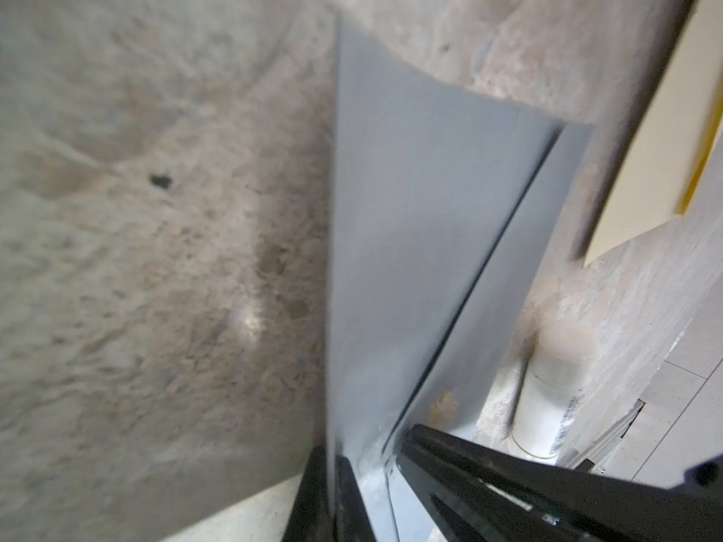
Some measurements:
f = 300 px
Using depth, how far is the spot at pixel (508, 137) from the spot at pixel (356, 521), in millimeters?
98
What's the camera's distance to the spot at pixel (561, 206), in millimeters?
125
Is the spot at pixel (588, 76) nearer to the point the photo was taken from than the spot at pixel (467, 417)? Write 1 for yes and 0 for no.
1
